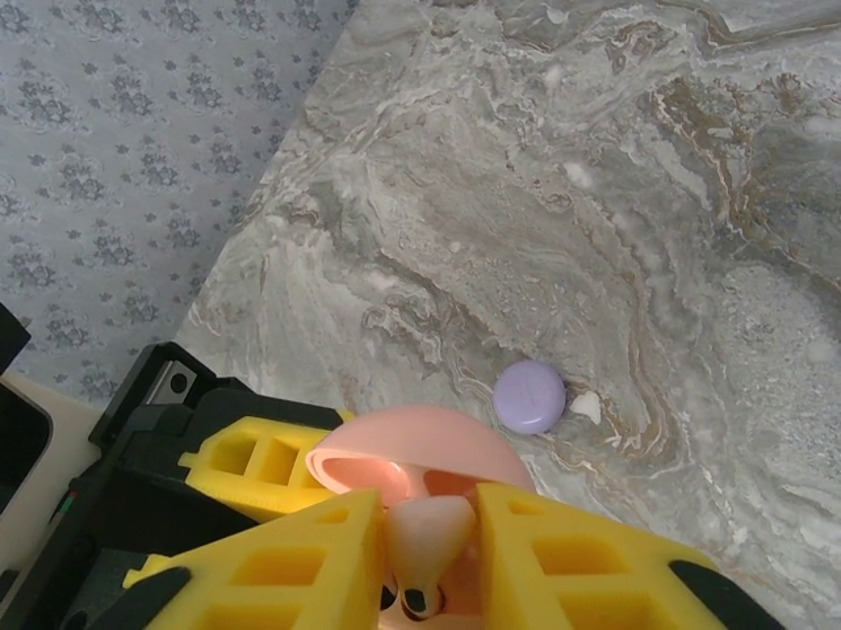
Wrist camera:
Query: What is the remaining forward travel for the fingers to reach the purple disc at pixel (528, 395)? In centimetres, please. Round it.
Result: 21 centimetres
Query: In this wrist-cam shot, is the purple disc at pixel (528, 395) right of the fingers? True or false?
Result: true
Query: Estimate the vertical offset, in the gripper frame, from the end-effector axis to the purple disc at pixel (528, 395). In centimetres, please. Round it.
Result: 12 centimetres down
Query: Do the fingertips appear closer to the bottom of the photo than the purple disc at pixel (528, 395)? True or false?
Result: true
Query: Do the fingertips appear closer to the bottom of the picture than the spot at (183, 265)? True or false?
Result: true
